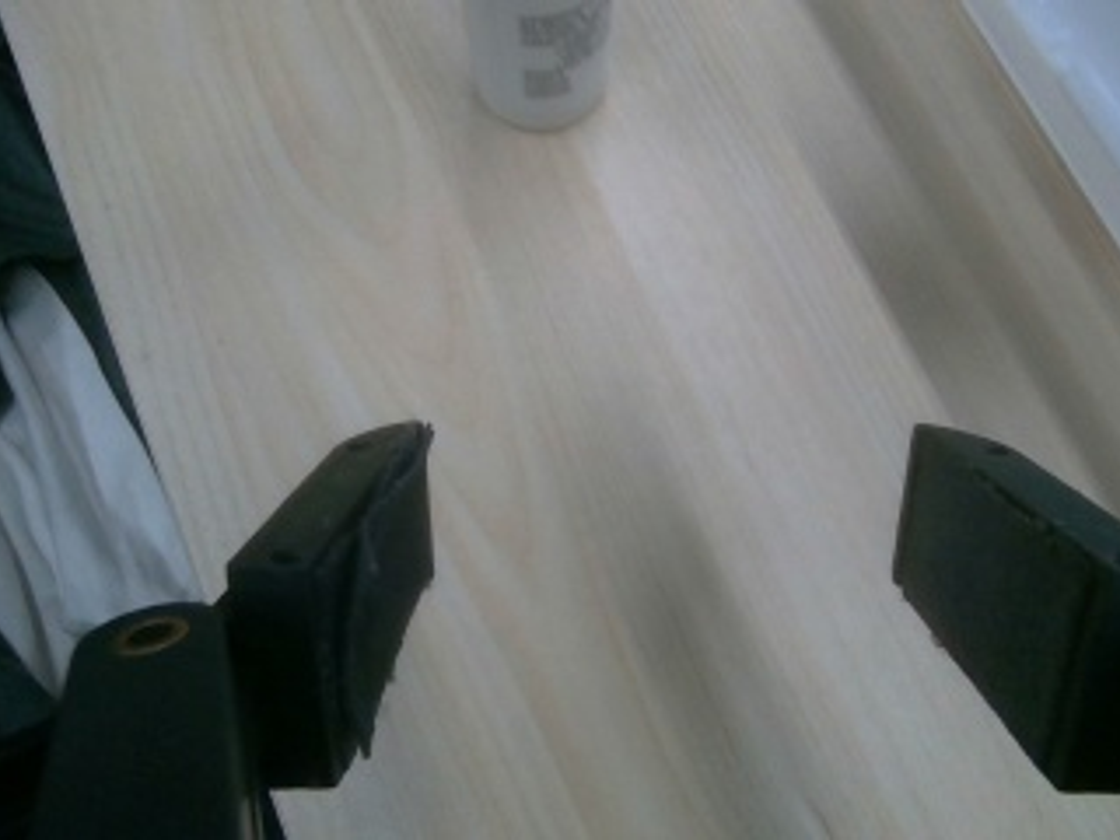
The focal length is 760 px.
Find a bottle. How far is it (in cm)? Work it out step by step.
Pixel: (540, 61)
Edge pixels: (474, 66), (603, 66)
Span in the image = 603 - 474 = 129 px
Real span ≈ 2.9 cm
Depth = focal length · real span / span in the image = 760 · 2.9 / 129 = 17.1 cm
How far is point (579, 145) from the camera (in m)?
0.176
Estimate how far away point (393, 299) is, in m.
0.168
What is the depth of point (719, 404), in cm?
16.5
